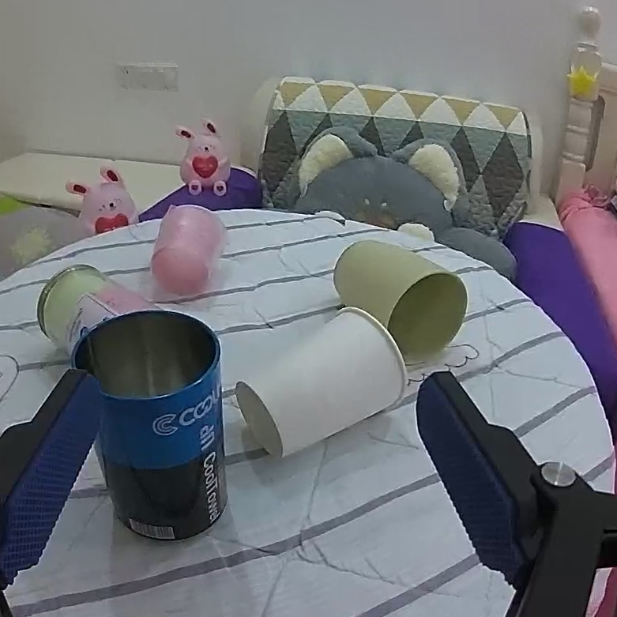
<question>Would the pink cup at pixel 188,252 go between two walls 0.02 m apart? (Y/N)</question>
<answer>N.</answer>
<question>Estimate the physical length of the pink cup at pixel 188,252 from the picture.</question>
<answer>Around 0.089 m long.</answer>
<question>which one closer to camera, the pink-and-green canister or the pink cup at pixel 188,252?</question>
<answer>It's the pink-and-green canister.</answer>
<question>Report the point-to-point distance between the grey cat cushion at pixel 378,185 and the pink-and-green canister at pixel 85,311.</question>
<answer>It comes to 0.791 m.</answer>
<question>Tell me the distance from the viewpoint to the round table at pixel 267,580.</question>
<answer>0.198 m from the camera.</answer>
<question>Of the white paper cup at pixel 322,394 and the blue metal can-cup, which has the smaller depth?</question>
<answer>The blue metal can-cup is nearer the lens.</answer>
